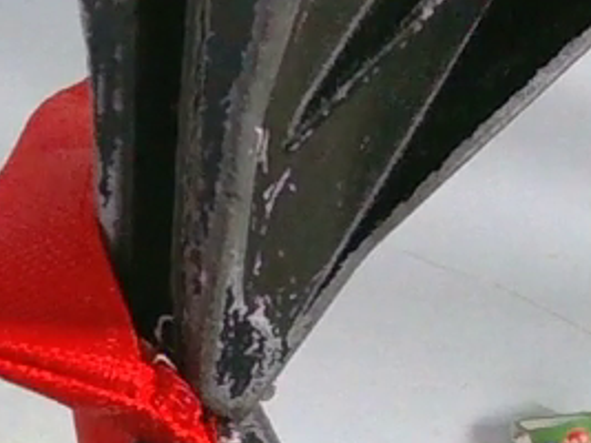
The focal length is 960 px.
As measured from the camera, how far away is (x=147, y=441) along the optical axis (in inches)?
4.38

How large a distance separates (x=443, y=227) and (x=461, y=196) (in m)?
0.019

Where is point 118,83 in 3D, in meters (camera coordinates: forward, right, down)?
(0.106, -0.020, -0.015)

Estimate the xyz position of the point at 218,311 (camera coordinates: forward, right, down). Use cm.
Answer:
(11.0, -0.9, 1.1)

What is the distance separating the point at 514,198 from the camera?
463mm

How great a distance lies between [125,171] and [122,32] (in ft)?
0.051

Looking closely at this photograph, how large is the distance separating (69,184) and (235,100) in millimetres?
38

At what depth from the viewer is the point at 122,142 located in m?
0.108

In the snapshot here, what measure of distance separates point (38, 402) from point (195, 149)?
300 millimetres

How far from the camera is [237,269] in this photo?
0.110 m

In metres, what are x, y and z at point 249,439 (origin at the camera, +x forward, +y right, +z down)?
(0.115, -0.006, 0.027)

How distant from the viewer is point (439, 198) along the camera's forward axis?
455 millimetres

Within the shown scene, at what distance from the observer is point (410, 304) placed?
1.408ft

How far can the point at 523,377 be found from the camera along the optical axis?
42.7 cm

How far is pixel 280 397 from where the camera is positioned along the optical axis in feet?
1.311

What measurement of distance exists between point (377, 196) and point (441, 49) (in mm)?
21

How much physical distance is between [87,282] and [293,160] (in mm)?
29

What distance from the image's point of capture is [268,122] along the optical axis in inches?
4.18
